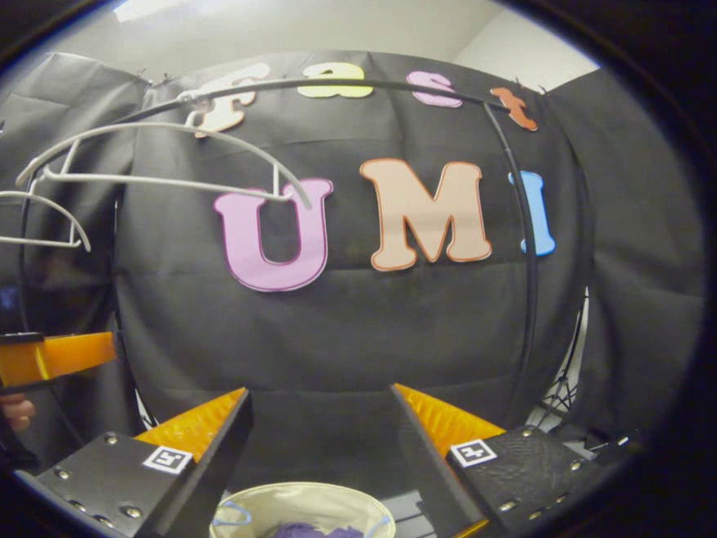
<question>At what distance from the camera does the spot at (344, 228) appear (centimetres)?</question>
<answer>60.3 centimetres.</answer>
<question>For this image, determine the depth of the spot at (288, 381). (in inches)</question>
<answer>22.4 inches.</answer>
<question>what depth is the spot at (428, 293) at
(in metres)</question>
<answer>0.621 metres.</answer>
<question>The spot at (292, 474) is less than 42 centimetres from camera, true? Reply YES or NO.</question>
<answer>NO.</answer>
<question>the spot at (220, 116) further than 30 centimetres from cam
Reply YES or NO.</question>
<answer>YES.</answer>
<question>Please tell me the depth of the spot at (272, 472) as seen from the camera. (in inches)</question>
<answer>21.3 inches.</answer>
